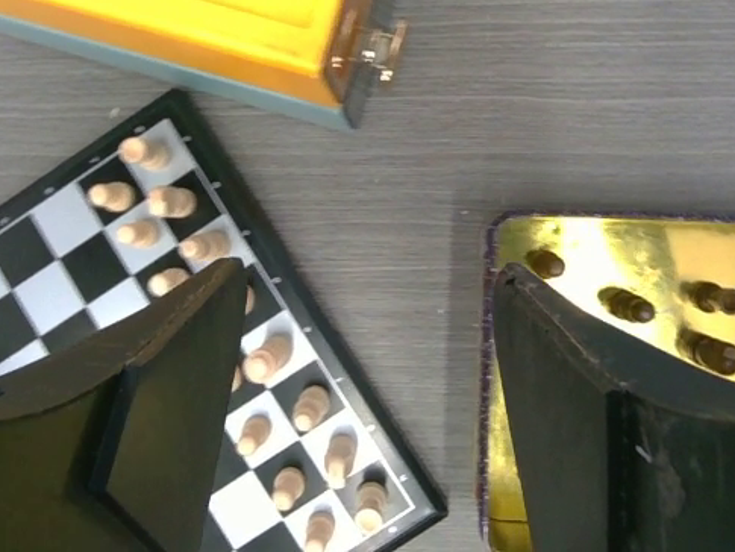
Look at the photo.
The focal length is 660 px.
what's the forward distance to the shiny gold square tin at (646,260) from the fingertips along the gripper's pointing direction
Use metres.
Approximately 0.124m.

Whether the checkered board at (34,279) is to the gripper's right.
Nope.

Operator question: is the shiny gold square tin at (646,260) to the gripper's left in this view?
Nope.

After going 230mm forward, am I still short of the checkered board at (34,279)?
Nope.

